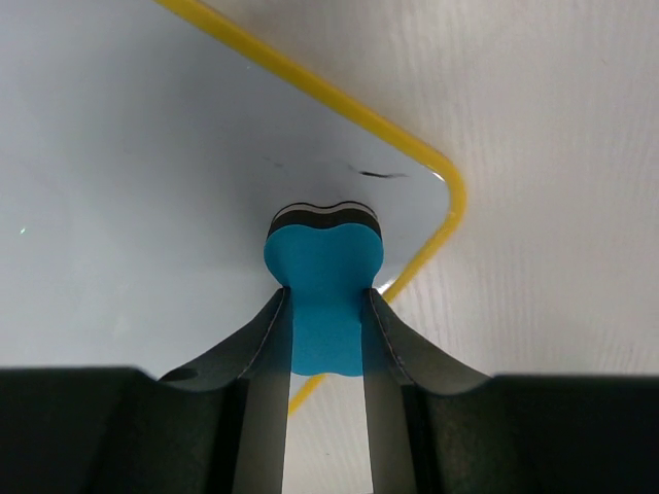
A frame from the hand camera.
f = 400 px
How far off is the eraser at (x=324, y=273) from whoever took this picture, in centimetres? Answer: 13.8 cm
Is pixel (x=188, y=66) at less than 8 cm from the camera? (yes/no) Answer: no
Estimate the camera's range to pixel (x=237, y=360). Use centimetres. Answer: 8.2 cm
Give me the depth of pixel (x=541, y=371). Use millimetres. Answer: 196 mm
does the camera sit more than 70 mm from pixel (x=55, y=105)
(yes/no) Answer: yes
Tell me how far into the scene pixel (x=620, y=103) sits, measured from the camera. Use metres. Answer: 0.127 m
